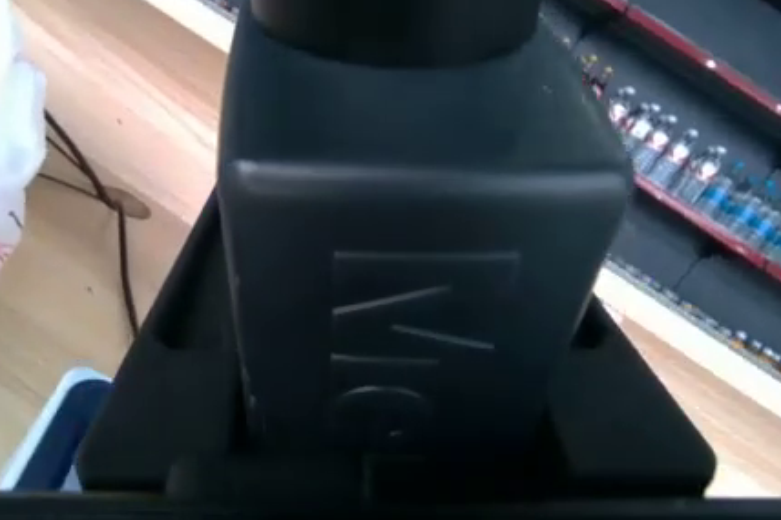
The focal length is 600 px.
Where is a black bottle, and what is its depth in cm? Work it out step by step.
Pixel: (426, 170)
Edges: (219, 161), (626, 161)
Apparent span = 626 − 219 = 407 px
Physical span ≈ 3.5 cm
Distance = focal length × physical span ÷ apparent span = 600 × 3.5 ÷ 407 = 5.2 cm
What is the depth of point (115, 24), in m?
0.515
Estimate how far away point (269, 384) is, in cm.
6.7
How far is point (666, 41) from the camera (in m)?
1.581
